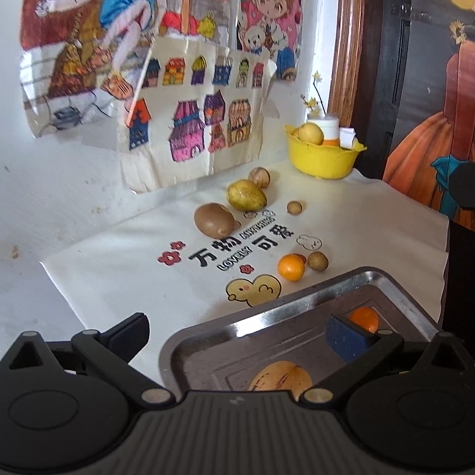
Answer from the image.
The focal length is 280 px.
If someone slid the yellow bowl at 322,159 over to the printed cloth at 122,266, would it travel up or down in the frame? down
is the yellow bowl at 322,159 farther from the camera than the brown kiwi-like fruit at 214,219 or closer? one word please farther
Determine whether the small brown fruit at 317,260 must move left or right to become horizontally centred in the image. left
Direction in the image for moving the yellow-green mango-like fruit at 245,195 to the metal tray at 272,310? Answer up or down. down
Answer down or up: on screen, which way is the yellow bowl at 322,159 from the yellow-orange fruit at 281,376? up
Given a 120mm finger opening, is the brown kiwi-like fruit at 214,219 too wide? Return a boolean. false
